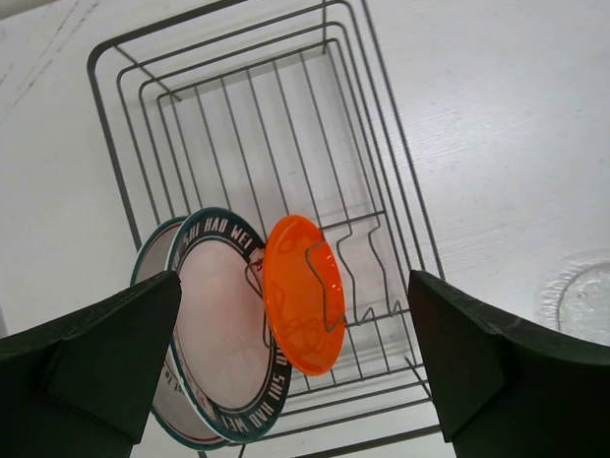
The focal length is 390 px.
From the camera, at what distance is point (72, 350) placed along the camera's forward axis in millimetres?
81

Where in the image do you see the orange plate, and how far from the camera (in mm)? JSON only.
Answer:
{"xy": [298, 305], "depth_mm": 336}

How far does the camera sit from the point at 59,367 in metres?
0.077

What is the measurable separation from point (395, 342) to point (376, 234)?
124 millimetres

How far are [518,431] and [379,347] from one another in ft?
1.240

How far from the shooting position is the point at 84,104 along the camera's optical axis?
45.7 cm

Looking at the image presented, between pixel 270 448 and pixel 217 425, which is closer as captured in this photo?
pixel 217 425

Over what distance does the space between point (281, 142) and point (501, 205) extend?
25.3cm

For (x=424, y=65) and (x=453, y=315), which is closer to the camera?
(x=453, y=315)

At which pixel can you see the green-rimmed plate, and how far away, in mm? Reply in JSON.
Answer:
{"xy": [219, 340], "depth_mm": 324}

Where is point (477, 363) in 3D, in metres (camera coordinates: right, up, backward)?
(0.039, -0.030, -0.085)

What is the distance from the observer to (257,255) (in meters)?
0.409

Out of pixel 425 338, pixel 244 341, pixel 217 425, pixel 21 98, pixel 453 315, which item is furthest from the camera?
pixel 21 98

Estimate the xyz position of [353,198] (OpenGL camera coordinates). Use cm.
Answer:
(5.5, 3.4, -43.4)

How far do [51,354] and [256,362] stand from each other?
308mm

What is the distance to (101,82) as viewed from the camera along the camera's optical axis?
0.455 metres

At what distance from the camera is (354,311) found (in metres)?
0.433

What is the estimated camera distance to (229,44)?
0.441 meters

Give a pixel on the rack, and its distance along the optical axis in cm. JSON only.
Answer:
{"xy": [396, 183], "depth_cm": 43.0}

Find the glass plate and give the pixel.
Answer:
[589,300]

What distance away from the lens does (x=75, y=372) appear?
8.2 centimetres
